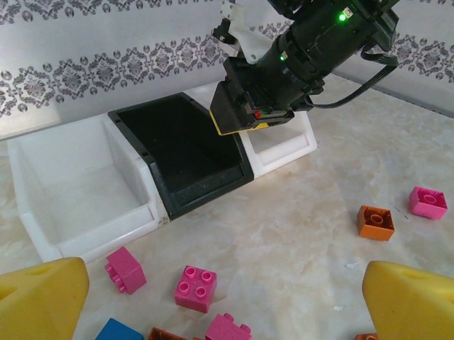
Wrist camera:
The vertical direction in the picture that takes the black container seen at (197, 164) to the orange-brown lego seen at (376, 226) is down.
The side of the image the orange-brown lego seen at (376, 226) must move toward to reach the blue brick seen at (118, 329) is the left.
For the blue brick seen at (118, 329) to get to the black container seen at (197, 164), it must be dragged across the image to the right.
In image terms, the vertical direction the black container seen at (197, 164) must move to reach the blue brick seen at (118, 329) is down.
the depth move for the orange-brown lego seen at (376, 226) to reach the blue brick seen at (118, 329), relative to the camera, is closer
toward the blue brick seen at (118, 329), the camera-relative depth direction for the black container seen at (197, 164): closer
